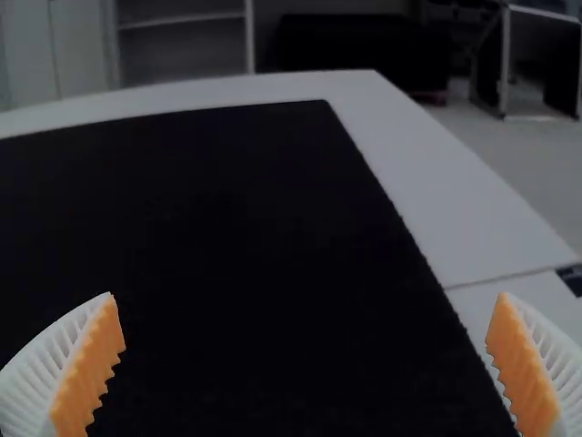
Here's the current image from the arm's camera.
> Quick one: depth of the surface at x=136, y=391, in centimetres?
32.2 centimetres from the camera.
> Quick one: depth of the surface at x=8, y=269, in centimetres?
43.9 centimetres from the camera.
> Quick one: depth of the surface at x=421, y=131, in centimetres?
77.1 centimetres from the camera.
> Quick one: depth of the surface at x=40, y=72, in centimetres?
309.3 centimetres from the camera.
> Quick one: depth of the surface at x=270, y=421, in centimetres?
30.3 centimetres from the camera.
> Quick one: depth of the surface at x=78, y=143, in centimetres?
73.3 centimetres from the camera.
